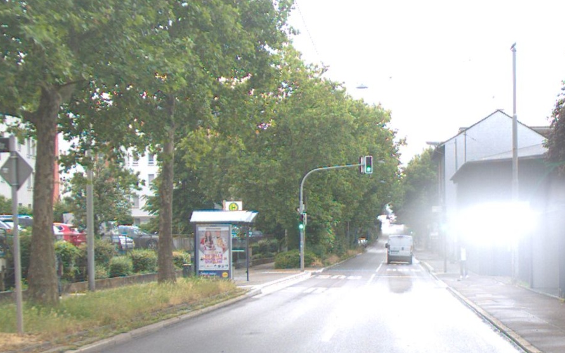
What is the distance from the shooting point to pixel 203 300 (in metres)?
26.4

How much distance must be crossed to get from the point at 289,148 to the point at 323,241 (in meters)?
6.93

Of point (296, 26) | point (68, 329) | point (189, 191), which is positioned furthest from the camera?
point (189, 191)

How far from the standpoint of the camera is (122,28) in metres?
18.5

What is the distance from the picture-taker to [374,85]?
1486 inches

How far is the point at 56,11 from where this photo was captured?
1607 centimetres

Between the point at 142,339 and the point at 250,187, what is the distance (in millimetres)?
48761

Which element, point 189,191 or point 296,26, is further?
point 189,191

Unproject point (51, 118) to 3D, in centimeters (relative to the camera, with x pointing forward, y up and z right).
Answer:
(1966, 99, -421)

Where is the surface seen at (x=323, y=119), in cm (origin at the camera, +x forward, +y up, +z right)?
(6460, 340, 261)

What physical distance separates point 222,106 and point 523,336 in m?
15.8

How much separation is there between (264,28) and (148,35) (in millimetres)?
10862

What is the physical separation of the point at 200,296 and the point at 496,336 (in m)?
10.8

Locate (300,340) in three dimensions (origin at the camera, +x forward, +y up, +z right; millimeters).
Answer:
(17248, -2634, 309)

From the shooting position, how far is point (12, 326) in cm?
1582

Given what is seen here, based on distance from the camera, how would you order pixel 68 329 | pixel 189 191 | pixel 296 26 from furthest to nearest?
pixel 189 191 → pixel 296 26 → pixel 68 329

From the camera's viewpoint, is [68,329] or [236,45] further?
[236,45]

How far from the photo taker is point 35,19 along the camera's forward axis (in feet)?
48.0

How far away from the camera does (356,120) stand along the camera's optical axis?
7321cm

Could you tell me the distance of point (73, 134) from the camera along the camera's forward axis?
2367 cm

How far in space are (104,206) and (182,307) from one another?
2052 centimetres

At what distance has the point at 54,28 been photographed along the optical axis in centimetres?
1520
